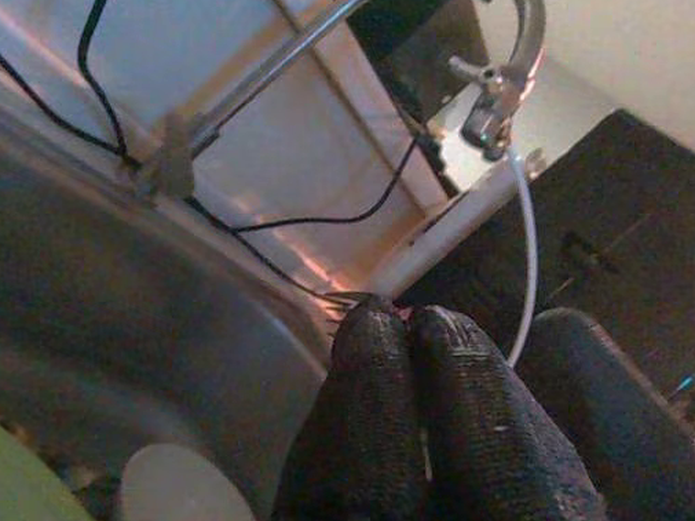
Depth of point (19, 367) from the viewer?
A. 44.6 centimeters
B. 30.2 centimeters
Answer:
A
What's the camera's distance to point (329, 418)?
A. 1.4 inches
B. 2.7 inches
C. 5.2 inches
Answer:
B
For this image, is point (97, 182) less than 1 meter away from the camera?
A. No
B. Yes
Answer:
B
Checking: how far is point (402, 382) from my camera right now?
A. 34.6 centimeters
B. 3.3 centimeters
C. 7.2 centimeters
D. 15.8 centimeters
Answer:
C
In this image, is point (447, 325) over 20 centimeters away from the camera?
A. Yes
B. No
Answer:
B
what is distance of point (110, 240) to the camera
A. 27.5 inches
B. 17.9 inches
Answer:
B
